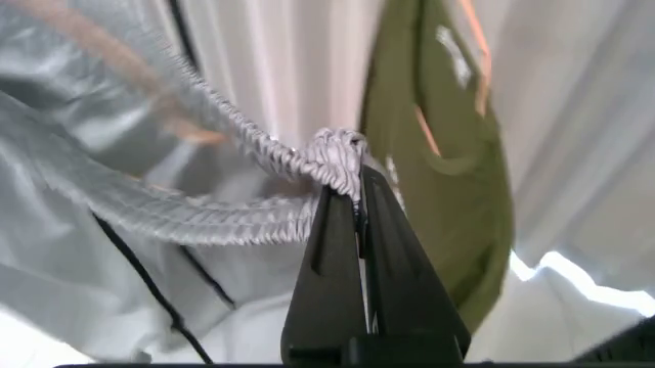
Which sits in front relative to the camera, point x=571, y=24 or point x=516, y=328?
Point x=571, y=24.
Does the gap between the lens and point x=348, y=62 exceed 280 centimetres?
Nope.
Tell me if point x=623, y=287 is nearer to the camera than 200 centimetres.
Yep.
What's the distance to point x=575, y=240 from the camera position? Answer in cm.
107.9 centimetres.
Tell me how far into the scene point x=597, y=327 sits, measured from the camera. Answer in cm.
103.6 centimetres.
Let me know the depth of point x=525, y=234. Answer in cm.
114.1 centimetres.
